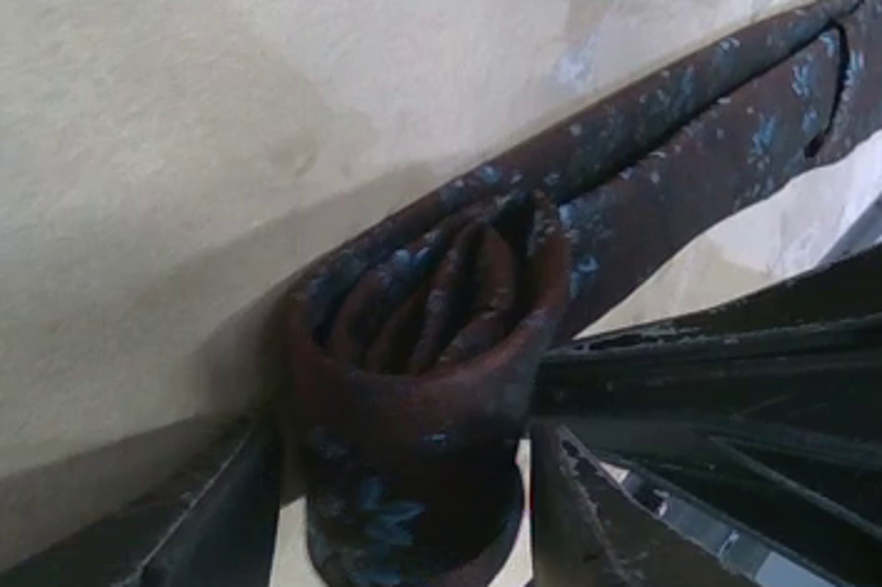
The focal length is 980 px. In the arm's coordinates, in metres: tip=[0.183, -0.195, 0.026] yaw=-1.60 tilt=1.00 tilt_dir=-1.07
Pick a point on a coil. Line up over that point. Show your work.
Coil: pixel (418, 348)
Going straight down, the gripper lands at: (402, 438)
Error right in the image ≈ 0.004 m
Error up in the image ≈ 0.014 m
Image right, in the arm's axes = (cos(yaw), sin(yaw)) = (cos(-1.60), sin(-1.60)) = (-0.029, -1.000)
Image up, in the arm's axes = (-sin(yaw), cos(yaw)) = (1.000, -0.029)
Move = error right * image right + error up * image up = 0.004 * (-0.029, -1.000) + 0.014 * (1.000, -0.029) = (0.014, -0.004) m
New position = tip + move = (0.183, -0.195) + (0.014, -0.004) = (0.197, -0.199) m
Length of the move = sqrt(0.014^2 + (-0.004)^2) = 0.015 m
Already lined up (within 0.02 m)? 0.015 < 0.02, so yes
